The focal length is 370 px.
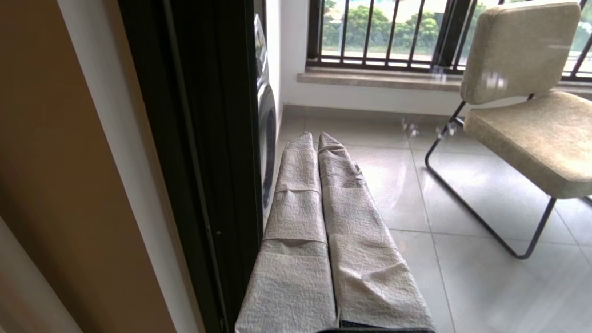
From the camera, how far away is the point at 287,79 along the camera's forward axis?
2.064 m

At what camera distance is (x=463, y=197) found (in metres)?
1.730

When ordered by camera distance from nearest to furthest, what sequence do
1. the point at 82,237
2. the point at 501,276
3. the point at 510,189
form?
the point at 82,237 → the point at 501,276 → the point at 510,189

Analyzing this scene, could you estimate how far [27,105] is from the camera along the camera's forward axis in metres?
0.331

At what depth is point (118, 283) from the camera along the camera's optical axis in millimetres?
503

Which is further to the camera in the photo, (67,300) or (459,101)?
(459,101)

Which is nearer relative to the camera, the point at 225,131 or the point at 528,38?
the point at 225,131

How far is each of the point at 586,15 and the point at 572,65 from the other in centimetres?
25.5

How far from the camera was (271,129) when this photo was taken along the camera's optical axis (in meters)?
1.352

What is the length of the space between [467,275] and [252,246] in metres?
1.095

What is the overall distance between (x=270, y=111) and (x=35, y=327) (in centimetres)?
92.5

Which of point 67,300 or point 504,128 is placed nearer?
point 67,300

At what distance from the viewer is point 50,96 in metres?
0.323

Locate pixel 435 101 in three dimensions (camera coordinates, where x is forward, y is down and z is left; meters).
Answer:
(2.104, -0.355, -0.766)

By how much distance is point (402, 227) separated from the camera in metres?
1.597

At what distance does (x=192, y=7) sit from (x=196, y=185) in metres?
0.230

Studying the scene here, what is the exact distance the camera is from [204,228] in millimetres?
567

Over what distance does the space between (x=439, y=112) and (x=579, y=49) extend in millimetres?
732

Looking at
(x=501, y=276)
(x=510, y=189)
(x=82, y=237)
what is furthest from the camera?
(x=510, y=189)

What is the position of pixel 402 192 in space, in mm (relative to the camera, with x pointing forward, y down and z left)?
(1753, 123, -489)

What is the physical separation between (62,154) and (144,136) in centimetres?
8.7

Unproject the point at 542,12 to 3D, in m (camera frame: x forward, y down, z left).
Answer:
(1.484, -0.599, -0.953)

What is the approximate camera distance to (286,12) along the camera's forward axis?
184.2 cm
